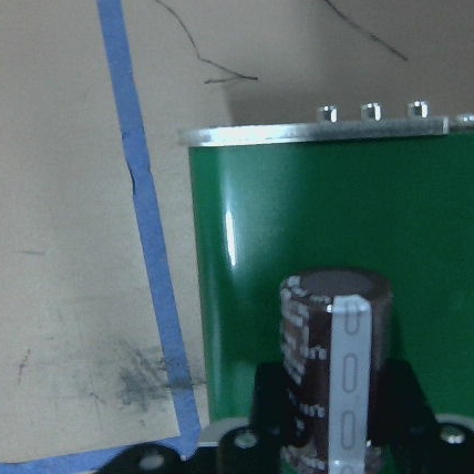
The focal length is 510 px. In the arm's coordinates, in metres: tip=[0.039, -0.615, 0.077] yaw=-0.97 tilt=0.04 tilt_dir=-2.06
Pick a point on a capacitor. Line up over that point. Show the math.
Capacitor: at (335, 308)
Going straight down, the gripper lands at: (331, 393)
Gap right in the image ~ -0.001 m
Gap up in the image ~ 0.035 m
Image right, in the arm's axes = (cos(yaw), sin(yaw)) = (cos(-0.97), sin(-0.97)) = (0.565, -0.825)
Image up, in the arm's axes = (-sin(yaw), cos(yaw)) = (0.825, 0.565)
Move = gap right * image right + gap up * image up = -0.001 * (0.565, -0.825) + 0.035 * (0.825, 0.565) = (0.028, 0.021) m
New position = tip + move = (0.039, -0.615) + (0.028, 0.021) = (0.067, -0.594) m
Length of the move = sqrt(0.028**2 + 0.021**2) = 0.035 m
Already lined up (within 0.02 m)? 0.035 >= 0.02, so no
